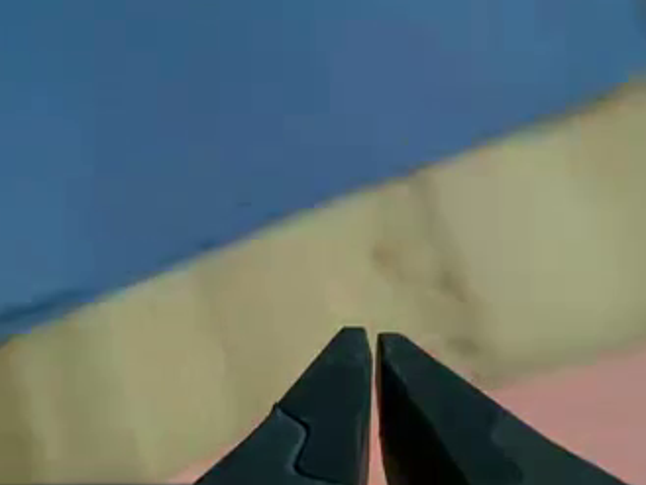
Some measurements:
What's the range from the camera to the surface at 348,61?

approx. 24.4 centimeters

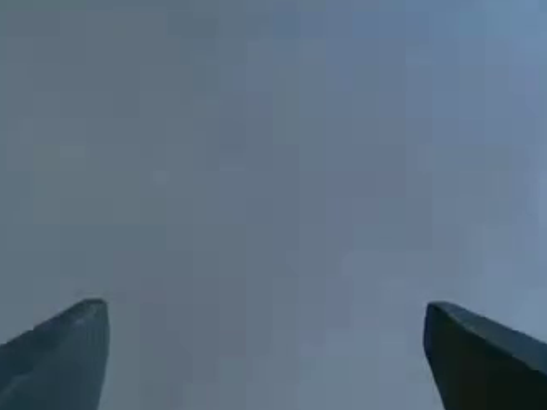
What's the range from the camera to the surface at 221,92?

approx. 14.3 centimeters

